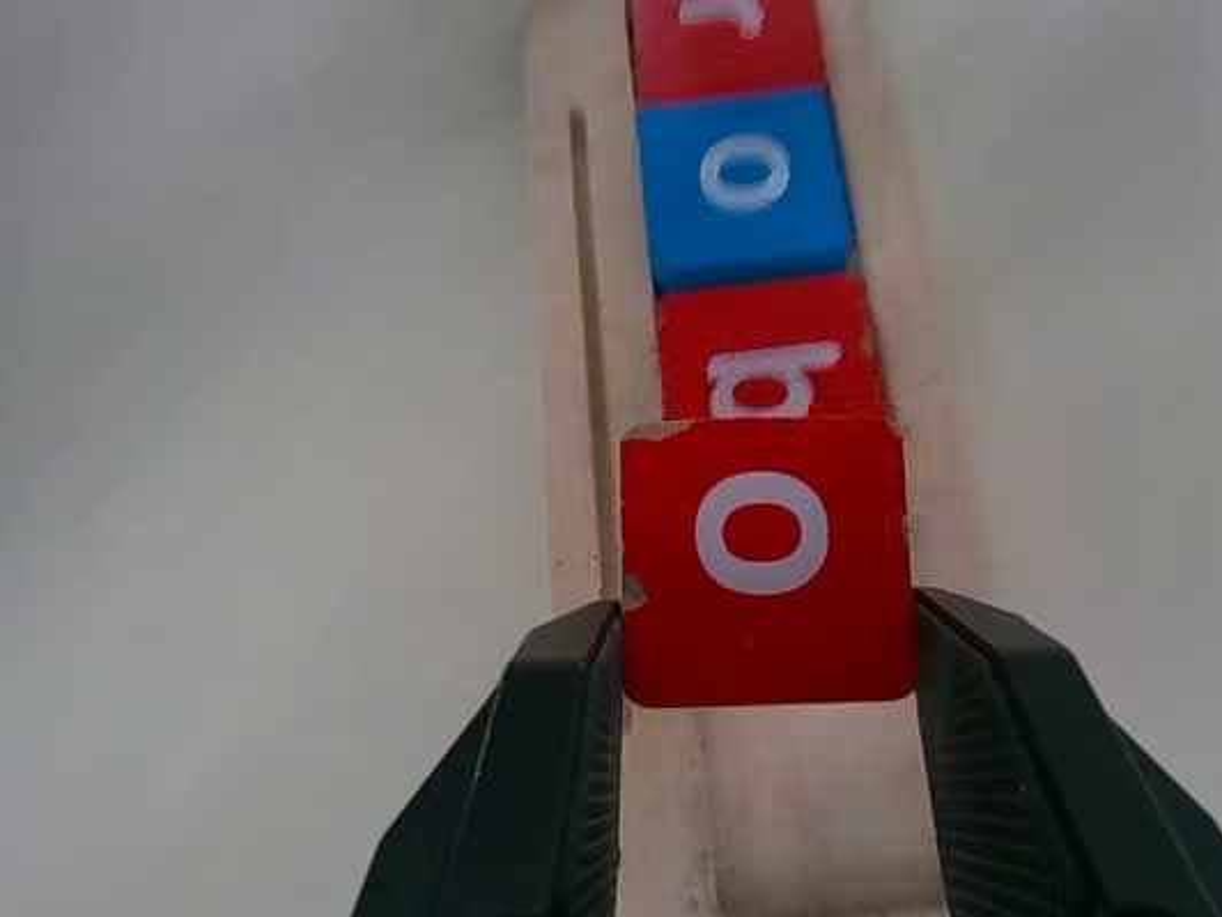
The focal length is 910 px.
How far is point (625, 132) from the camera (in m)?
0.155
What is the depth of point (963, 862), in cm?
8.7
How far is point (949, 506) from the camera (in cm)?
14.1
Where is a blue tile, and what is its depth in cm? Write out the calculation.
Location: (743, 171)
Endpoints: (646, 201), (844, 177)
Size in the image = sqrt((844 - 646)^2 + (201 - 177)^2) = 199 px
Physical size ≈ 3.0 cm
Distance from the camera = focal length * physical size / size in the image = 910 * 3.0 / 199 = 13.7 cm
